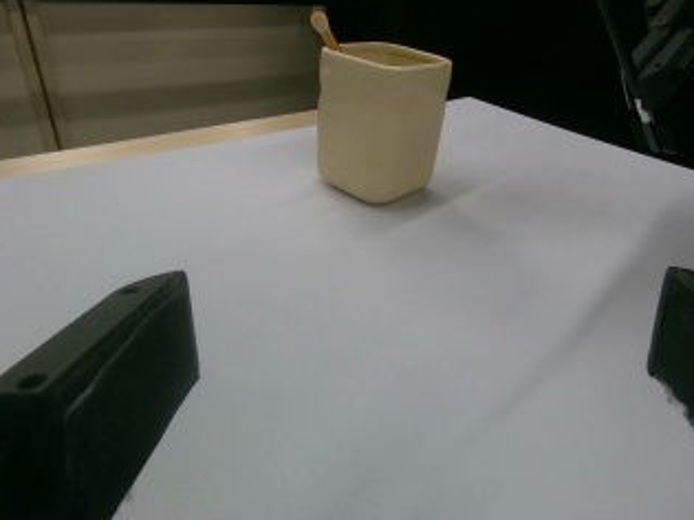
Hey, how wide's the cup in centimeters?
The cup measures 9.8 cm across.

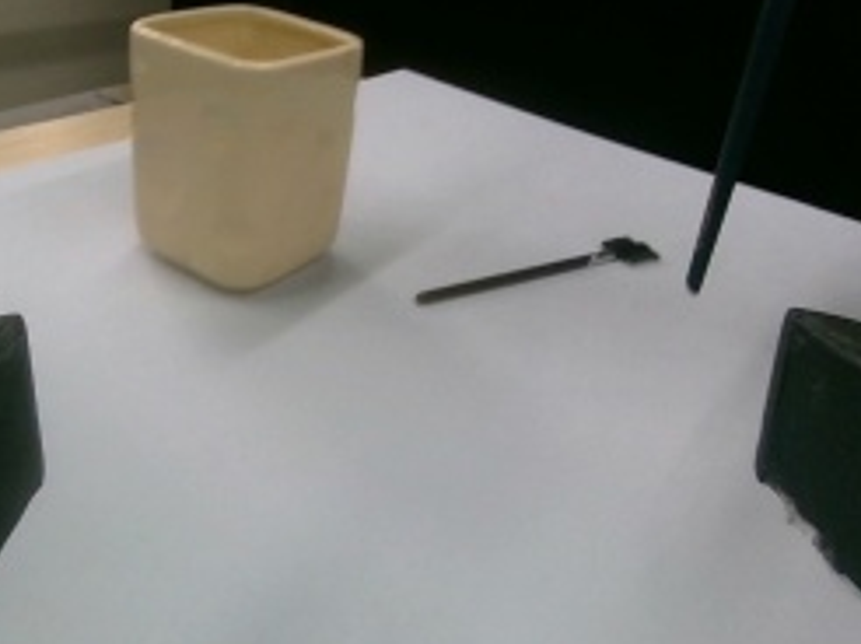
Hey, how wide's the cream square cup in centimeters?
The cream square cup measures 9.6 cm across.

